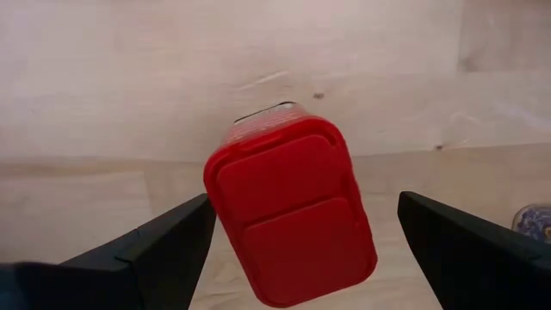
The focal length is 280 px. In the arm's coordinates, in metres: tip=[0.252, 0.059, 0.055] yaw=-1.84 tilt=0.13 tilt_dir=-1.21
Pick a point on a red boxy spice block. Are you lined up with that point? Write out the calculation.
Red boxy spice block: pixel (280, 182)
Going straight down, the gripper lands at: (303, 206)
Error right in the image: about -0.011 m
Error up in the image: about 0.018 m
Image right, in the arm's axes = (cos(yaw), sin(yaw)) = (cos(-1.84), sin(-1.84)) = (-0.266, -0.964)
Image up, in the arm's axes = (-sin(yaw), cos(yaw)) = (0.964, -0.266)
Move = error right * image right + error up * image up = -0.011 * (-0.266, -0.964) + 0.018 * (0.964, -0.266) = (0.020, 0.006) m
Goal = tip + move = (0.252, 0.059) + (0.020, 0.006) = (0.272, 0.065) m
Distance to move = sqrt(0.020^2 + 0.006^2) = 0.021 m
Lined up (within 0.02 m)? 0.021 >= 0.02, so no
